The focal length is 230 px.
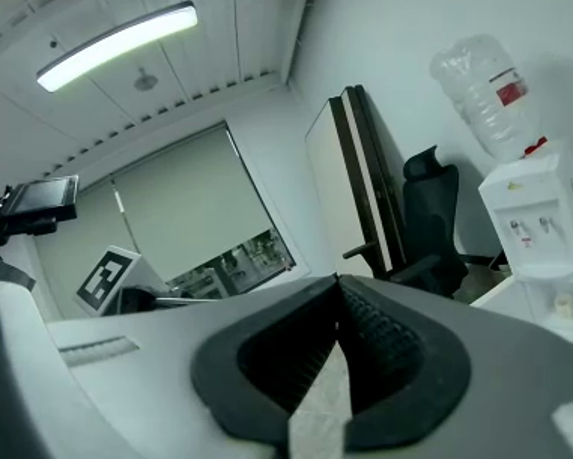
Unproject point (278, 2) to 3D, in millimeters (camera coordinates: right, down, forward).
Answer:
(-201, -2040, 1479)

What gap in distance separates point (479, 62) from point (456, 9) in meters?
0.564

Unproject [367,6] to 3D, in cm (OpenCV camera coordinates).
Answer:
(46.9, -145.1, 97.7)

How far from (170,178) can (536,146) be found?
10.457 feet

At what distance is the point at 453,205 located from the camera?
36.56 inches

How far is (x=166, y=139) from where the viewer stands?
260.6cm

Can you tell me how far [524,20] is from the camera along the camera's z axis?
0.322m

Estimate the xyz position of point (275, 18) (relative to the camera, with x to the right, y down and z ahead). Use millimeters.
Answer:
(-227, -2038, 1688)

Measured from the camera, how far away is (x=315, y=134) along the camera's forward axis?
6.802 ft

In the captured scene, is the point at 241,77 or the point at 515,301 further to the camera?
the point at 241,77

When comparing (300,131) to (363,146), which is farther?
(300,131)

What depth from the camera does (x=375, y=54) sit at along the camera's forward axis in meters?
1.193

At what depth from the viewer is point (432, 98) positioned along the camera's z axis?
0.997 m

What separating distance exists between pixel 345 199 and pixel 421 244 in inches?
29.02

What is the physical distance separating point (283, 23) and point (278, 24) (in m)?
0.075

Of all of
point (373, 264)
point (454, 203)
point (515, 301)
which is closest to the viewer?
point (515, 301)

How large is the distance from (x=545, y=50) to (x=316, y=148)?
6.321ft

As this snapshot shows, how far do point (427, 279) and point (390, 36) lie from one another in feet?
4.696

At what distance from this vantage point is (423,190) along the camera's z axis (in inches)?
46.45

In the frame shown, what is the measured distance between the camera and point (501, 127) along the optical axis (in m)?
0.464

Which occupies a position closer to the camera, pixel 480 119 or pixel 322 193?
pixel 480 119

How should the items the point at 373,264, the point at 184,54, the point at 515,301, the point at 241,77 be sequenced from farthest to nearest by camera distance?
the point at 241,77 → the point at 184,54 → the point at 373,264 → the point at 515,301

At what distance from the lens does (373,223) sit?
1.584 meters
